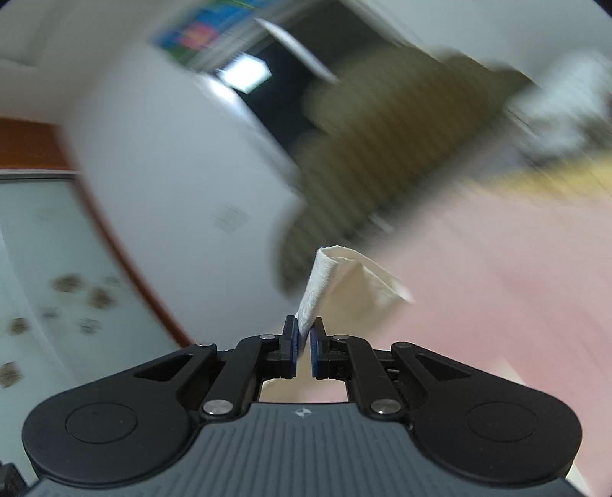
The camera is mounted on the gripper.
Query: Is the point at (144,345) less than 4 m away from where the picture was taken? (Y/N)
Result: Y
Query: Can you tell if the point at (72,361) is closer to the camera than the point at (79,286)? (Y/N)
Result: Y
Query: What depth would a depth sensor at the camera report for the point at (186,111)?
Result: 1.48 m
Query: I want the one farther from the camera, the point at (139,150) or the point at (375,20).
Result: The point at (139,150)
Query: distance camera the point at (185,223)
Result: 1.61 m
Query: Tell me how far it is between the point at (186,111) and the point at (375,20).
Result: 1.28 m
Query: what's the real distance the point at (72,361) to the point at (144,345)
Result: 0.53 m
